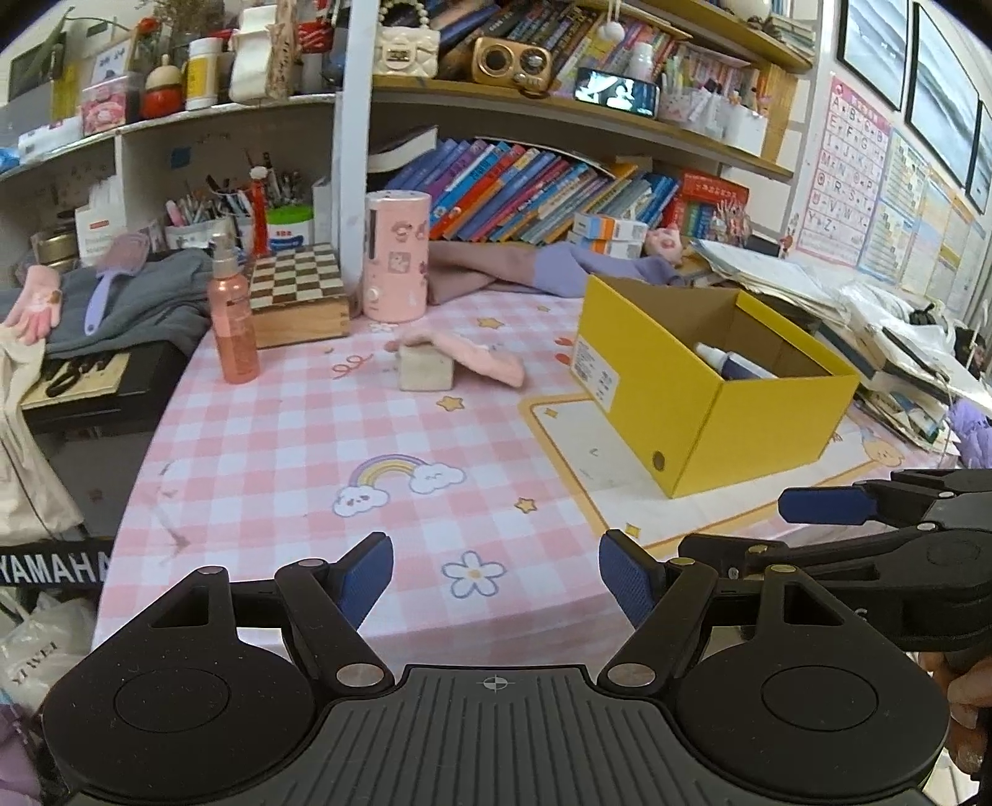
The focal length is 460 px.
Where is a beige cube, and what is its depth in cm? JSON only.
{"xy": [425, 367], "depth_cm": 45.1}
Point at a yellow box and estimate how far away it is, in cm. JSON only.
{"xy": [700, 432], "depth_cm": 33.3}
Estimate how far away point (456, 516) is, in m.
0.34
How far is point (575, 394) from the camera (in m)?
0.49
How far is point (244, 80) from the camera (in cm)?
42.2
